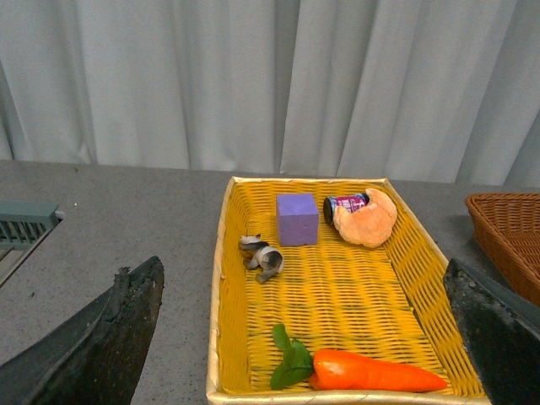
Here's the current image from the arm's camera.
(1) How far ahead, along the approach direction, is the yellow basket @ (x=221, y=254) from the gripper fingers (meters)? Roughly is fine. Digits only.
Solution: 0.25
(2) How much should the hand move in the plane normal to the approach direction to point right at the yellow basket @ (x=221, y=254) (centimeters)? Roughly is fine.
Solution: 7 left and 19 down
